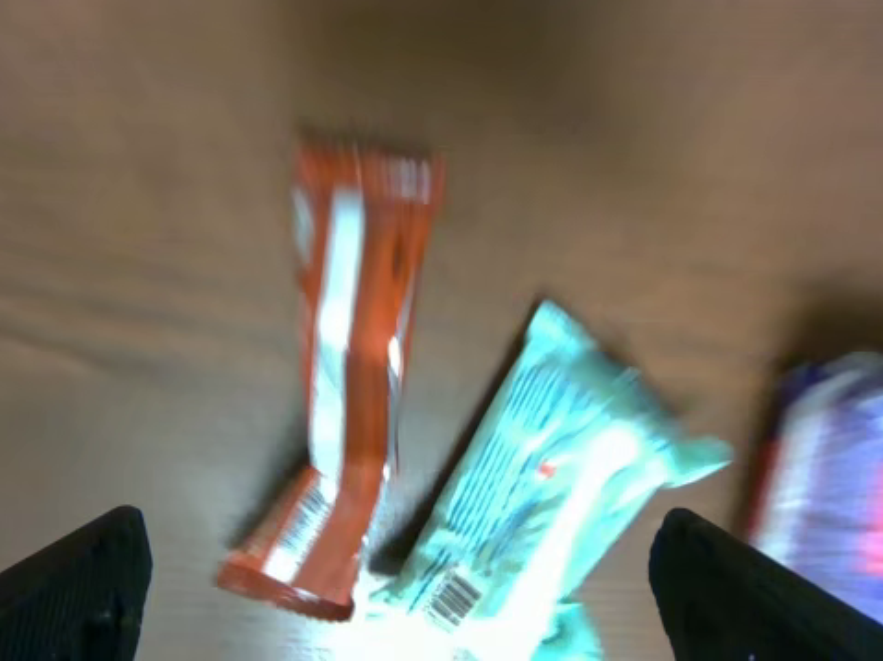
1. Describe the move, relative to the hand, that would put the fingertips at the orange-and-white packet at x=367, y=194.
Left 10 millimeters, up 26 millimeters, forward 124 millimeters
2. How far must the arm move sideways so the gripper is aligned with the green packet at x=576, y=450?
Right 58 millimeters
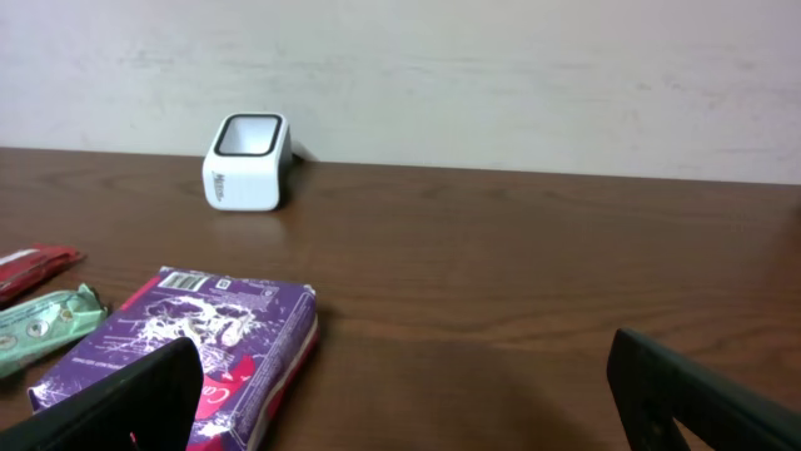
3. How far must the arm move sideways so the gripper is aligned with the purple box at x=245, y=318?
Left 95 millimeters
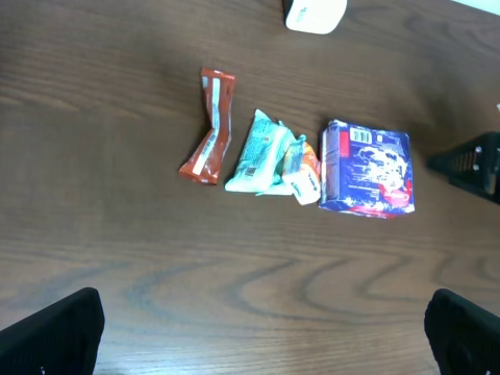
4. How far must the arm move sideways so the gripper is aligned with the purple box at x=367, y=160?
Right 139 millimeters
